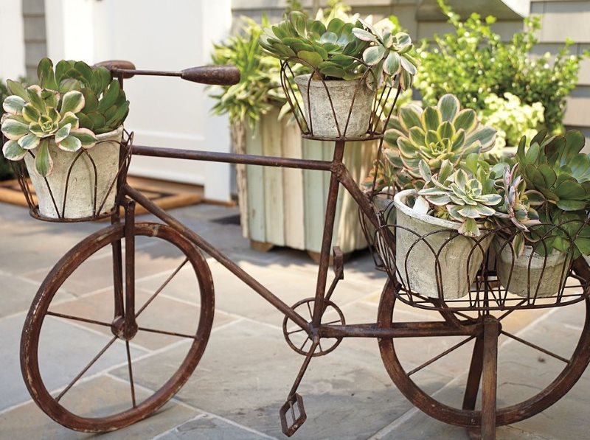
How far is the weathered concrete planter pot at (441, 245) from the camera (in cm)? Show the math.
Opposite edges: (415, 189), (415, 293)
Real span ≈ 23.3 cm
Span in pixels = 293 - 189 = 104 px
Focal length ≈ 800 px
Depth = focal length * real span / span in pixels = 800 * 23.3 / 104 = 179.2 cm
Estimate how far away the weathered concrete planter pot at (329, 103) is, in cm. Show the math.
Opposite edges: (300, 93), (374, 93)
Real span ≈ 18.2 cm
Span in pixels = 374 - 300 = 74 px
Depth = focal length * real span / span in pixels = 800 * 18.2 / 74 = 196.8 cm
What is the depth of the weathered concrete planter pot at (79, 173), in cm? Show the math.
Opposite edges: (24, 161), (119, 161)
Real span ≈ 23.1 cm
Span in pixels = 119 - 24 = 95 px
Depth = focal length * real span / span in pixels = 800 * 23.1 / 95 = 194.5 cm
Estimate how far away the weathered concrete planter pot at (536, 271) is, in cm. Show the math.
Opposite edges: (493, 246), (570, 264)
Real span ≈ 17.9 cm
Span in pixels = sqrt((570 - 493)^2 + (264 - 246)^2) = 79 px
Depth = focal length * real span / span in pixels = 800 * 17.9 / 79 = 181.3 cm
